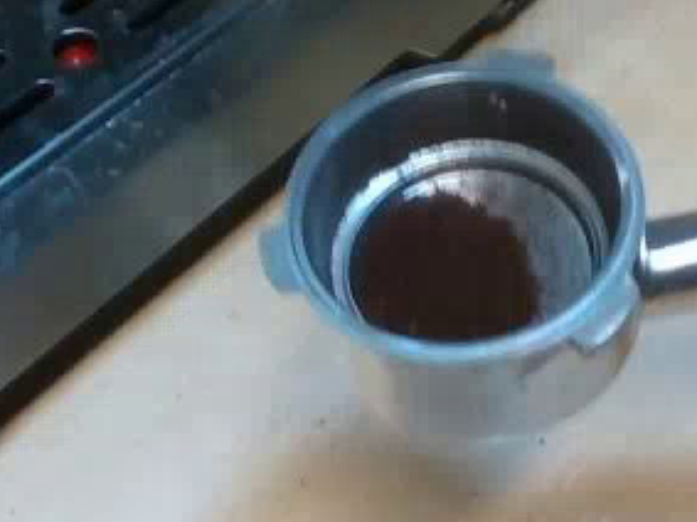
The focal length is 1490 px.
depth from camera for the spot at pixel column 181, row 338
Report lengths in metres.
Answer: 0.38 m
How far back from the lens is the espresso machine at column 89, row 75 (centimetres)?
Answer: 36 cm
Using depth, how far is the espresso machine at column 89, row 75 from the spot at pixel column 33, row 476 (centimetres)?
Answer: 9 cm
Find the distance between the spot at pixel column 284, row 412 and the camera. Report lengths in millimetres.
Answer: 363 mm
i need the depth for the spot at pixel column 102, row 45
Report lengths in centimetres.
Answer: 36 cm
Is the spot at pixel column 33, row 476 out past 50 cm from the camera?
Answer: No
